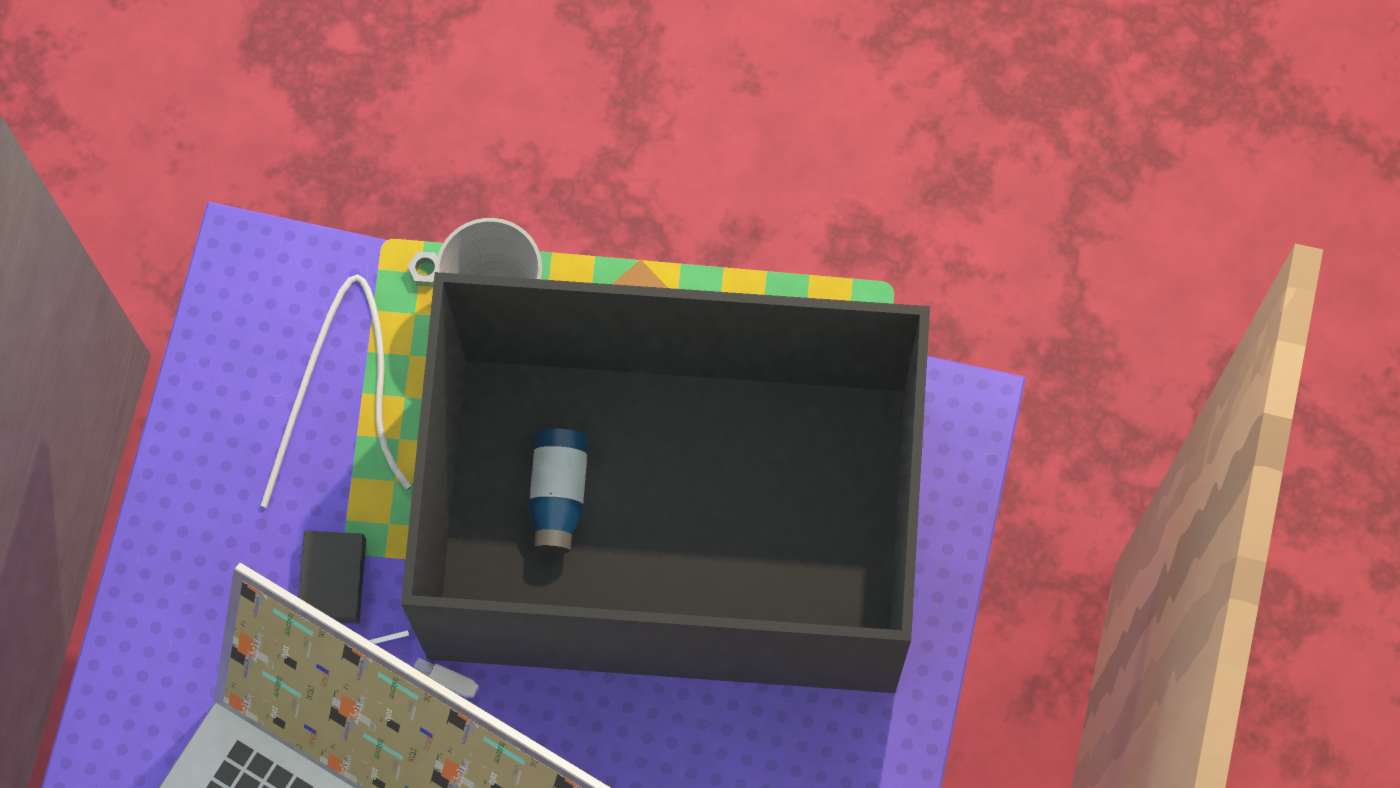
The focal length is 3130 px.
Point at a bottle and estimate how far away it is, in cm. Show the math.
Location: (557, 487)
Edges: (551, 552), (562, 429)
Size in the image = sqrt((562 - 551)^2 + (552 - 429)^2) = 123 px
Actual size: about 10.0 cm
Depth = focal length * actual size / size in the image = 3130 * 10.0 / 123 = 254.5 cm
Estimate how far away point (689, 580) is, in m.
2.55
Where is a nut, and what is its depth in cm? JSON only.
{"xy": [419, 261], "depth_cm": 262.0}
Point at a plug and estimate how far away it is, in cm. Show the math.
Location: (448, 678)
Edges: (414, 664), (476, 691)
Size in the image = sqrt((476 - 414)^2 + (691 - 664)^2) = 68 px
Actual size: about 5.5 cm
Depth = focal length * actual size / size in the image = 3130 * 5.5 / 68 = 253.2 cm
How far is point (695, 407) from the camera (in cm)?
259.0
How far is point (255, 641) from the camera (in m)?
2.42
